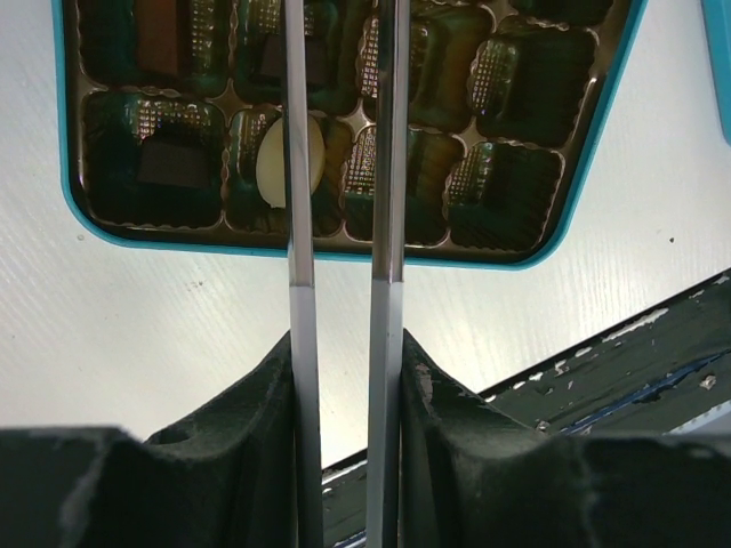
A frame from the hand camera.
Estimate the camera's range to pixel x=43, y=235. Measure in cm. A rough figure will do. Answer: The camera is 20 centimeters from pixel x=43, y=235.
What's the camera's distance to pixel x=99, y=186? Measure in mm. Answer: About 154 millimeters from the camera.
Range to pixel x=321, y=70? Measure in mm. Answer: I'd estimate 170 millimeters.
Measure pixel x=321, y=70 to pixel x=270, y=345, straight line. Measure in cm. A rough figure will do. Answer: That's roughly 14 centimeters.
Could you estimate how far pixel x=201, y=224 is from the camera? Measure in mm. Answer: About 168 millimeters.
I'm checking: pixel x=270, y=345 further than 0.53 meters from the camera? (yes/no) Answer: no
